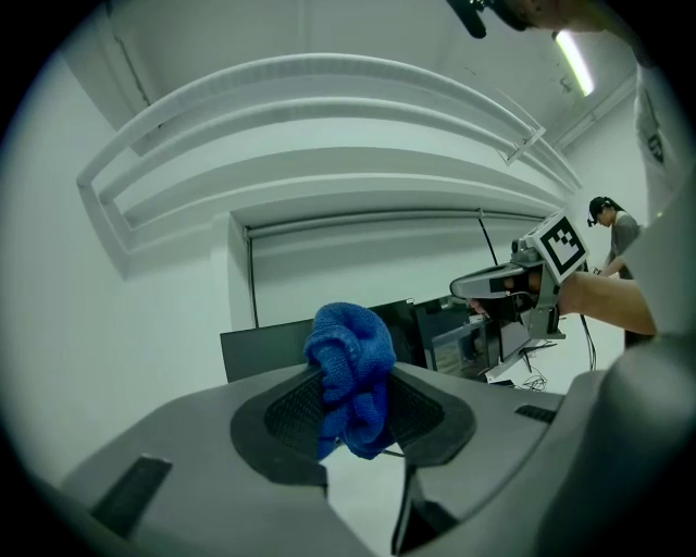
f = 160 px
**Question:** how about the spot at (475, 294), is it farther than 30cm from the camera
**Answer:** No

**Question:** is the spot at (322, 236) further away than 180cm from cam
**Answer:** No

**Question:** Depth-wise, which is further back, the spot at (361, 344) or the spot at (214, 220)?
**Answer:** spot at (214, 220)

